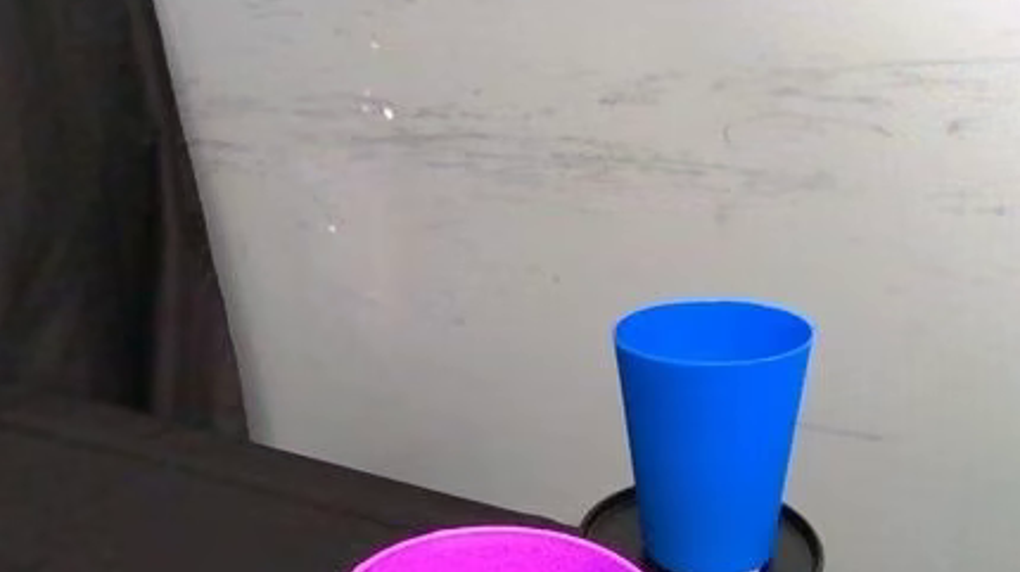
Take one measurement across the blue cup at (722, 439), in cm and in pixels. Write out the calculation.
Physical size ≈ 5.0 cm
Endpoints: (629, 439), (791, 439)
Size in pixels = 791 - 629 = 162 px
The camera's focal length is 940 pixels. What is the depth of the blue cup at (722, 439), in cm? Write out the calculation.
Distance = focal length · physical size / size in pixels = 940 · 5.0 / 162 = 29.0 cm
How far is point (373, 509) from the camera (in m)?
0.559
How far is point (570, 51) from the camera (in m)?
0.719
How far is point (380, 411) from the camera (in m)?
0.981
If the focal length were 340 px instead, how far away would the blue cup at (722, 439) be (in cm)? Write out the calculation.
Distance = focal length · physical size / size in pixels = 340 · 5.0 / 162 = 10.5 cm
